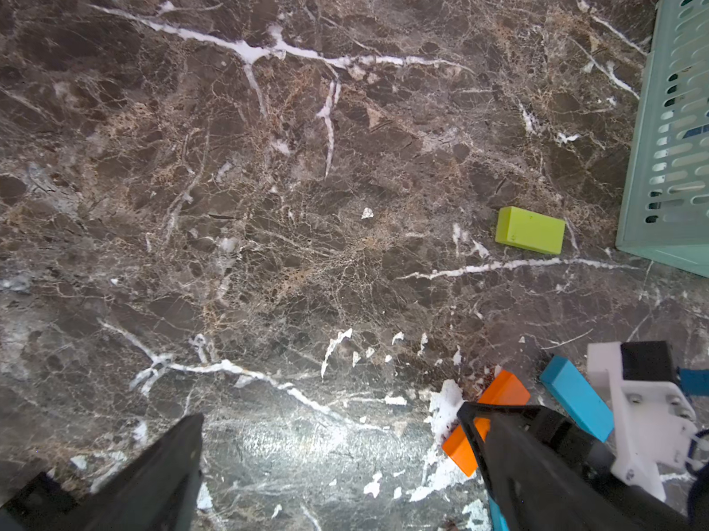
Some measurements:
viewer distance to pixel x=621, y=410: 7.8in
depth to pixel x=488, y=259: 11.0in
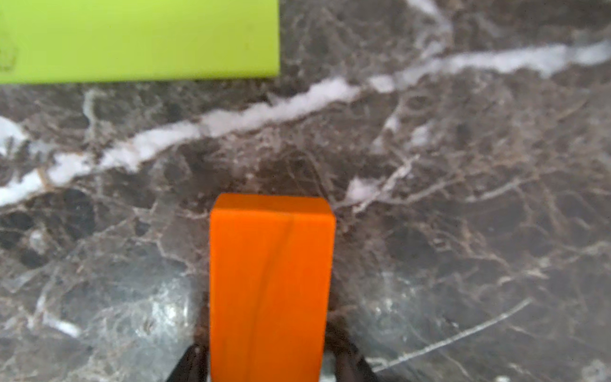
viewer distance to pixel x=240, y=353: 3.0in
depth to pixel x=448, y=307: 3.9in
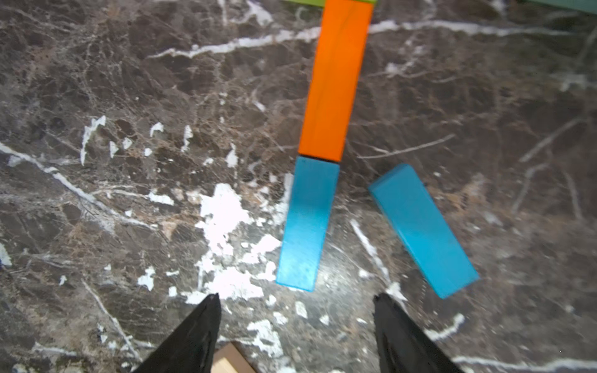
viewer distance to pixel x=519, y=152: 5.6in
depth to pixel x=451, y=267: 5.7in
